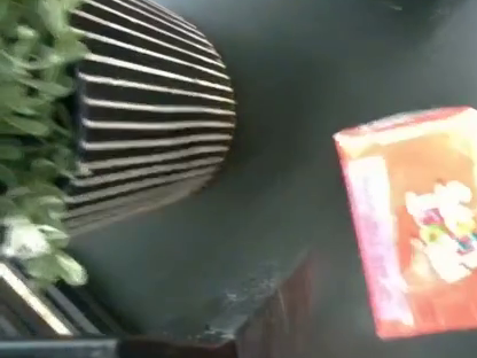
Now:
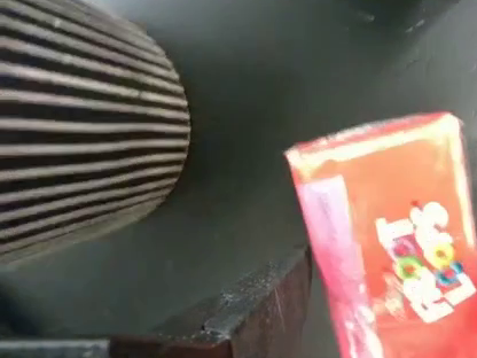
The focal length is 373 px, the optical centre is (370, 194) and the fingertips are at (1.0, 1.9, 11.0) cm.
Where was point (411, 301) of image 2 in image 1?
[434, 262]
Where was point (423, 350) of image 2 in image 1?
[443, 306]
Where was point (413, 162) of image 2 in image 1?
[440, 147]
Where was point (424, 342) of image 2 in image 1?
[444, 299]
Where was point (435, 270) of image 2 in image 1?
[455, 237]
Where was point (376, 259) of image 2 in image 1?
[406, 226]
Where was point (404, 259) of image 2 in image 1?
[429, 227]
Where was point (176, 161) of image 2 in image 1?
[223, 140]
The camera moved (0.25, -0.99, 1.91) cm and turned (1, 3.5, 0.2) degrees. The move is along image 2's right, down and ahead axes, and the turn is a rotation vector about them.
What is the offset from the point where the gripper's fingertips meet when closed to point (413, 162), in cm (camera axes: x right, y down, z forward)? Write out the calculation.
Same point in image 1: (440, 147)
Lens distortion: small
With the camera's turn undone = (440, 147) rotated by (-1, -3.5, -0.2) degrees = (416, 154)
Disparity in y = 154 - 162 = -8 px, too small to triangulate
Depth by eye ≈ 10.8 cm
Right of the camera = (x - centre x) × depth / focal length = (413 - 370) × 10.8 / 373 = 1.2 cm
Down from the camera = (y - centre y) × depth / focal length = (162 - 194) × 10.8 / 373 = -0.9 cm
Offset = (right, down, depth) - fingertips = (1.2, -0.9, 10.8) - (1.0, 1.9, 11.0) = (0.2, -2.8, -0.2) cm
Is that point where the fingertips would close? no
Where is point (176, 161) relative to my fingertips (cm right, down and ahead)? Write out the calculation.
Same point in image 1: (223, 140)
Lens distortion: small
With the camera's turn undone = (223, 140) rotated by (-1, -3.5, -0.2) degrees = (196, 146)
Disparity in x = 196 - 176 = 20 px
Pixels from centre = 196 - 370 = -174 px
Depth = (focal length × move right - pixels from centre × move ahead) / disparity = (373 × 0.25 - (-174) × 1.91) / 20 = (93.25 - (-332.34)) / 20 = 425.59 / 20 = 21.3 cm
Right of the camera = (x - centre x) × depth / focal length = (176 - 370) × 21.3 / 373 = -11.1 cm
Down from the camera = (y - centre y) × depth / focal length = (161 - 194) × 21.3 / 373 = -1.9 cm
Offset = (right, down, depth) - fingertips = (-11.1, -1.9, 21.3) - (1.0, 1.9, 11.0) = (-12.1, -3.8, 10.3) cm
Is that point where the fingertips would close? no
